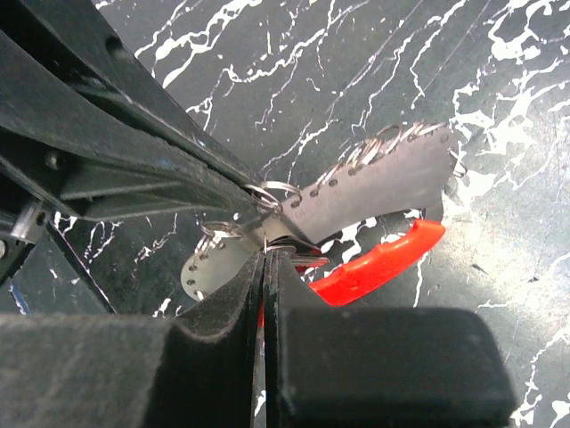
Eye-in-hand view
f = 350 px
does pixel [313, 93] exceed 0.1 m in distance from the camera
Yep
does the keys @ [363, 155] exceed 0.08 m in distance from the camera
Yep
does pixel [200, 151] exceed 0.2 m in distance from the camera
Nope
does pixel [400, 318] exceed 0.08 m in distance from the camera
Nope
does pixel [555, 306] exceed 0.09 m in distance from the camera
Yep
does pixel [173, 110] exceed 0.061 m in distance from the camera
Yep
